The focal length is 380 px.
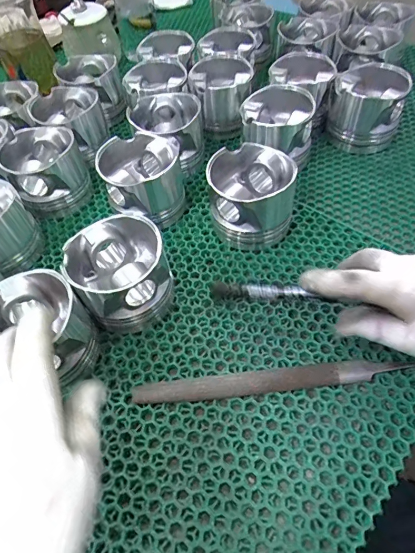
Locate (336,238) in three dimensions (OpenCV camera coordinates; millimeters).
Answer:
(139, -40, 407)

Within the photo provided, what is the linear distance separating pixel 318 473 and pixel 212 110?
440 mm

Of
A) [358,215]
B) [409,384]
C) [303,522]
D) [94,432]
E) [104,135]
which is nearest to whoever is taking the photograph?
[94,432]

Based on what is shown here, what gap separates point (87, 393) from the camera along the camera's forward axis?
244 millimetres

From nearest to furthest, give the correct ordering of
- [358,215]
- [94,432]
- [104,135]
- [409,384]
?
[94,432] → [409,384] → [358,215] → [104,135]

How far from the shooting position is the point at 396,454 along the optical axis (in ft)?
0.931

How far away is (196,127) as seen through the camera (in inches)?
17.94

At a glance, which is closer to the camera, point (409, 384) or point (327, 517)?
point (327, 517)

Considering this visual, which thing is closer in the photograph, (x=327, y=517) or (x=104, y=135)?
(x=327, y=517)

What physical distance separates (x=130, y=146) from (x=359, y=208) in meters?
0.269

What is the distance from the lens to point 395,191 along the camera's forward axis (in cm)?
45.0

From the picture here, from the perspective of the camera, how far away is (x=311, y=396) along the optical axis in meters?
0.315

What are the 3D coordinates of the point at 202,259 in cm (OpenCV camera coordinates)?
(-0.5, -1.8, 40.6)

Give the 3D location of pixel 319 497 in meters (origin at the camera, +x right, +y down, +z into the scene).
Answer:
(0.080, 0.159, 0.273)

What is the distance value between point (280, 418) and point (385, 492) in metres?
0.086

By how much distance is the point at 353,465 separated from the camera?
283mm

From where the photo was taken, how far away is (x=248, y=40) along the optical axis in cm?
57.1

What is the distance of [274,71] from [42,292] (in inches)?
15.65

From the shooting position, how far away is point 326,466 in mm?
284

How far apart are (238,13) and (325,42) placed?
0.161 metres

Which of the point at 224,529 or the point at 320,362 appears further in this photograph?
the point at 320,362

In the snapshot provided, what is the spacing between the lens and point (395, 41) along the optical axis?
513mm

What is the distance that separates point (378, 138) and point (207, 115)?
0.730 feet
